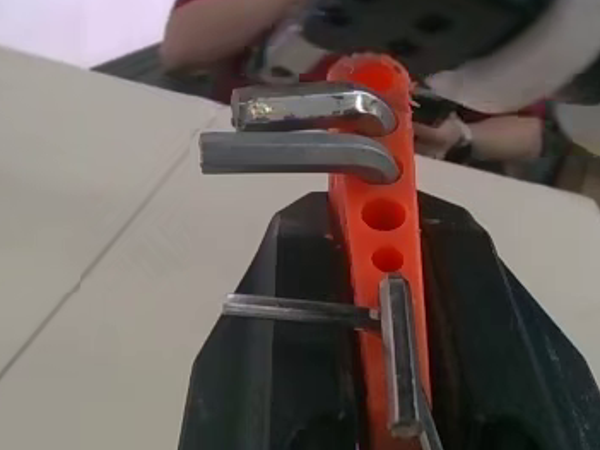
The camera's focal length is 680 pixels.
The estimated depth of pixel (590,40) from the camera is 11.9 cm.
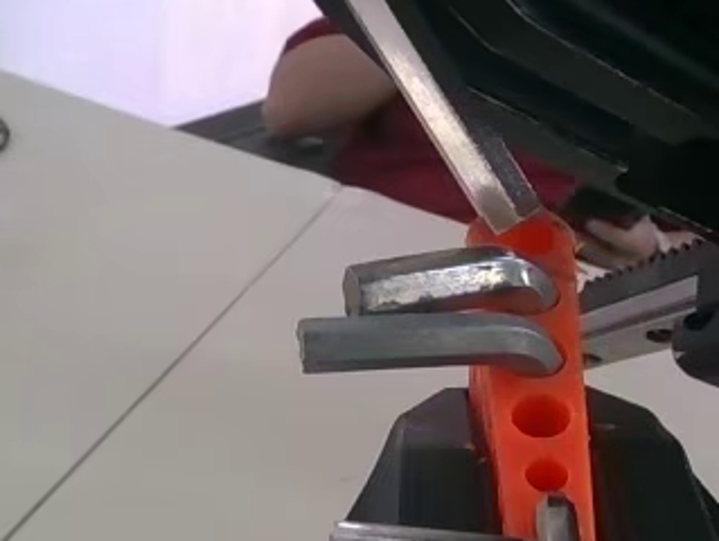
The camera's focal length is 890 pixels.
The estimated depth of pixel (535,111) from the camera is 8.0 cm.
